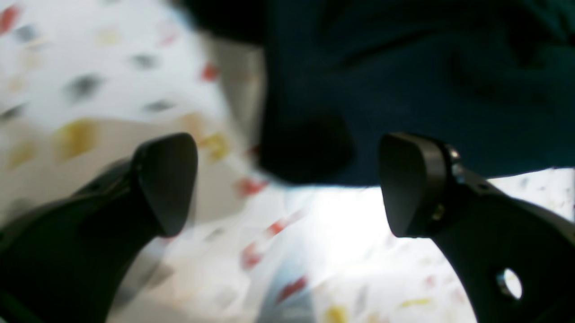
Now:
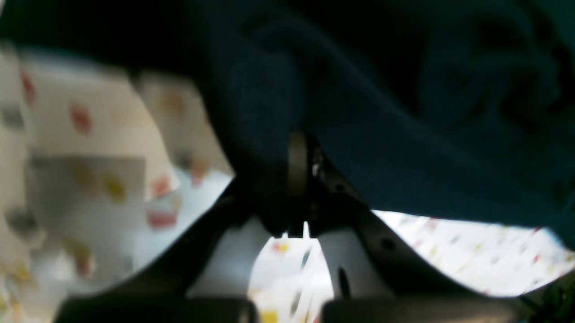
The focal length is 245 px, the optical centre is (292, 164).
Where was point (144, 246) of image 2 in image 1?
[230, 218]
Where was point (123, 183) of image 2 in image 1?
[221, 153]
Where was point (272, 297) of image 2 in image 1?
[340, 287]
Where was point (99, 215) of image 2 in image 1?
[196, 182]
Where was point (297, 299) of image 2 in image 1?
[364, 294]
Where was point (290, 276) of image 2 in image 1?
[357, 264]
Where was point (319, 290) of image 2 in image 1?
[384, 282]
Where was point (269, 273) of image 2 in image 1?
[338, 260]
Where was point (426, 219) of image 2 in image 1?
hidden
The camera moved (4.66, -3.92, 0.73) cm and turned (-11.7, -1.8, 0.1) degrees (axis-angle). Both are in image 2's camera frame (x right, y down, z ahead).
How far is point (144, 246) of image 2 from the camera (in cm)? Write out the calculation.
In image 1: (230, 218)
Lens distortion: small
Without the rotation = (230, 218) rotated by (11.7, 1.8, -0.1) degrees = (240, 167)
Disparity in x = 240 - 144 = 96 px
Pixels from centre = 240 - 292 = -52 px
Depth = (focal length * move right - pixels from centre * move ahead) / disparity = (245 * 4.66 - (-52) * 0.73) / 96 = (1141.7 - (-37.96)) / 96 = 1179.66 / 96 = 12.3 cm
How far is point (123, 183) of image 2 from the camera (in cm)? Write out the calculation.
In image 1: (221, 153)
Lens distortion: small
Without the rotation = (221, 153) rotated by (11.7, 1.8, -0.1) degrees = (227, 102)
Disparity in x = 227 - 123 = 104 px
Pixels from centre = 227 - 292 = -65 px
Depth = (focal length * move right - pixels from centre * move ahead) / disparity = (245 * 4.66 - (-65) * 0.73) / 104 = (1141.7 - (-47.45)) / 104 = 1189.15 / 104 = 11.4 cm
